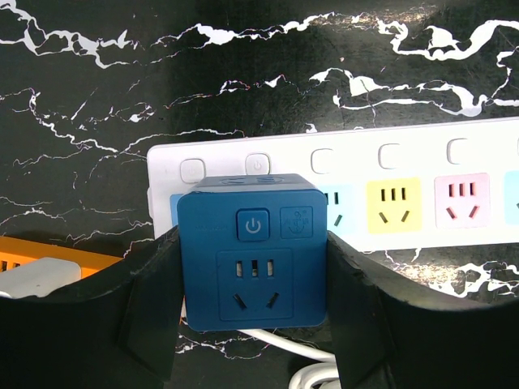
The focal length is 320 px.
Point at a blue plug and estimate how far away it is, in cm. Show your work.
Location: (253, 230)
Edge pixels: (181, 254), (325, 250)
Size in pixels = sqrt((325 - 181)^2 + (254 - 250)^2) = 144 px
True size ≈ 5.7 cm
Depth = focal length * true size / size in pixels = 320 * 5.7 / 144 = 12.7 cm
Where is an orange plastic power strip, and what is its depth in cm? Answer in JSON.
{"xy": [17, 251], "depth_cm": 22.2}
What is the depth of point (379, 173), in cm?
19.7
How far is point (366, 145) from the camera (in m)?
0.20
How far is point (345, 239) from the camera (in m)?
0.20
